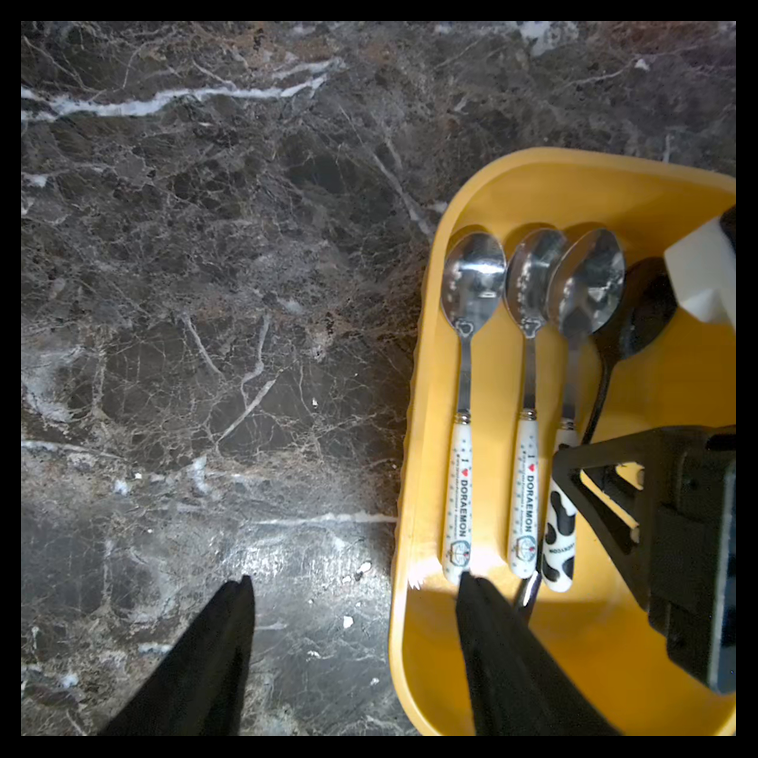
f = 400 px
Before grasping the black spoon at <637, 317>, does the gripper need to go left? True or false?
false
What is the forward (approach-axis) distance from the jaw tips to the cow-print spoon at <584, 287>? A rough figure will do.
0.13 metres
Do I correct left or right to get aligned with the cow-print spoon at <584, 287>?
right
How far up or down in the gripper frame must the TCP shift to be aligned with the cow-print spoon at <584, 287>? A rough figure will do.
0.03 metres up
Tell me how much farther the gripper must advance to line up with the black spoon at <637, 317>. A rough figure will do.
0.14 metres
